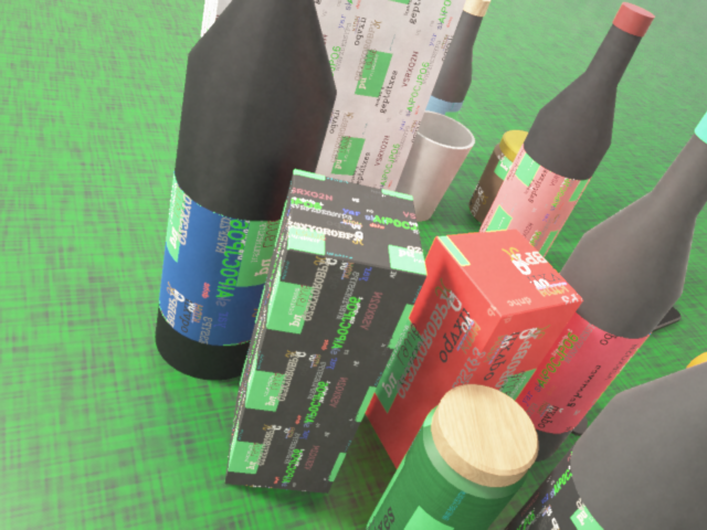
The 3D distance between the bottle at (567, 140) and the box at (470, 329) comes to 11 inches.
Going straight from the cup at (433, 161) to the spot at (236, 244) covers 13 inches.
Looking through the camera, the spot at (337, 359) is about 14 inches away.
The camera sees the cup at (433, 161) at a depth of 27 inches.
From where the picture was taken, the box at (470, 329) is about 15 inches away.
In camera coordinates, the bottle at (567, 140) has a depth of 22 inches.
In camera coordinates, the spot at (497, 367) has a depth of 16 inches.
